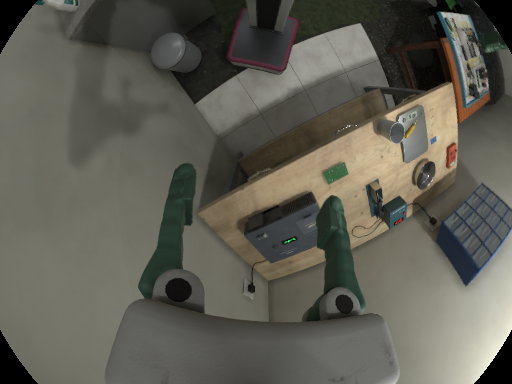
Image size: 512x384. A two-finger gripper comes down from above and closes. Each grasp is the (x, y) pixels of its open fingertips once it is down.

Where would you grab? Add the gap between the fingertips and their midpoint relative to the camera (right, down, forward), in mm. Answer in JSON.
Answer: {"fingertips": [[338, 158], [347, 176]], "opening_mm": 87, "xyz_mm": [321, -89, 584]}

